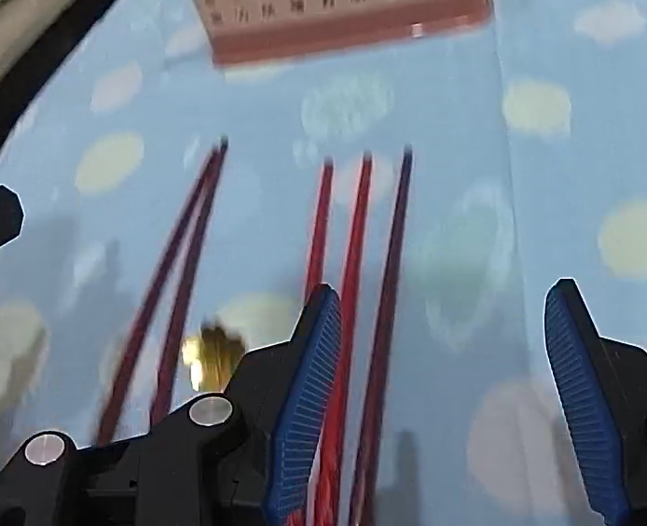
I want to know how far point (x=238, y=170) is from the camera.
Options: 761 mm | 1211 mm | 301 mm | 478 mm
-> 301 mm
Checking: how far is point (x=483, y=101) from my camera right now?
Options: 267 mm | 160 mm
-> 267 mm
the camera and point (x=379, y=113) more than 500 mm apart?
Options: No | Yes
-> No
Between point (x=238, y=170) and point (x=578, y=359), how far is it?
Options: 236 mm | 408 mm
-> 236 mm
